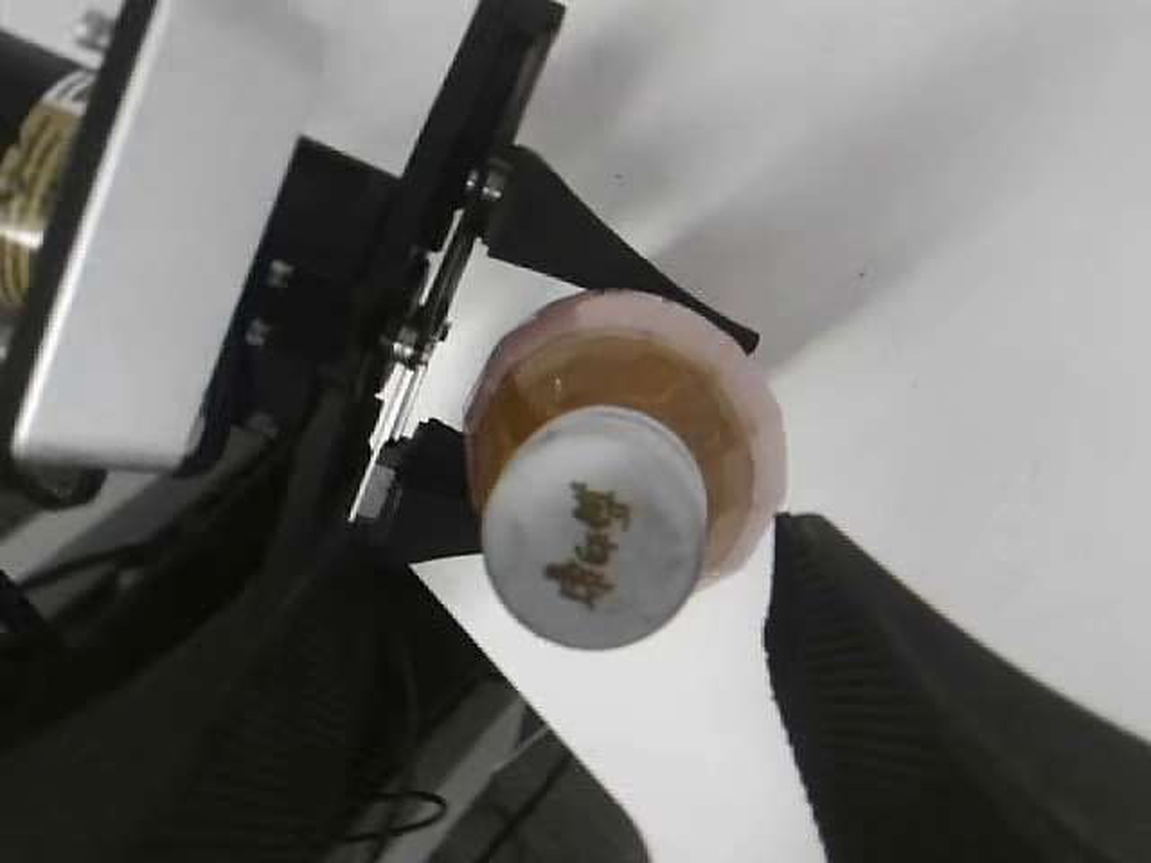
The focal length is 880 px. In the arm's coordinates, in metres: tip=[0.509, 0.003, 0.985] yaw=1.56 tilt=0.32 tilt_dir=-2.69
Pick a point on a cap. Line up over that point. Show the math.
Cap: pixel (594, 529)
Where the gripper would land: (571, 583)
Offset right in the picture ≈ 0.005 m
Offset up in the picture ≈ 0.010 m
Picture right, in the arm's axes = (cos(yaw), sin(yaw)) = (cos(1.56), sin(1.56)) = (0.011, 1.000)
Picture up, in the arm's axes = (-sin(yaw), cos(yaw)) = (-1.000, 0.011)
Move = offset right × picture right + offset up × picture up = 0.005 × (0.011, 1.000) + 0.010 × (-1.000, 0.011) = (-0.010, 0.005) m
Goal = tip + move = (0.509, 0.003) + (-0.010, 0.005) = (0.499, 0.008) m
Distance to move = √((-0.010)² + 0.005²) = 0.011 m
Already lined up (within 0.02 m)? 0.011 < 0.02, so yes
